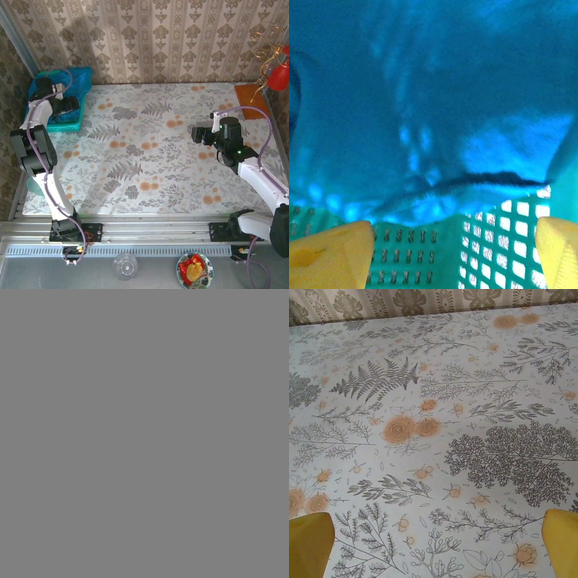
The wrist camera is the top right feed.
From the camera's point of view, which is nearer: point (x=540, y=207) or point (x=364, y=184)?
point (x=540, y=207)
What's the straight distance from point (x=310, y=252) over to point (x=543, y=232)? Round it. Say it as you would aloud.
eight centimetres
What is the depth value of point (x=543, y=232)? Round it. Say it as you would aloud.
eight centimetres
What's the depth to point (x=470, y=196)? Round it. Say it as you would aloud.
twelve centimetres
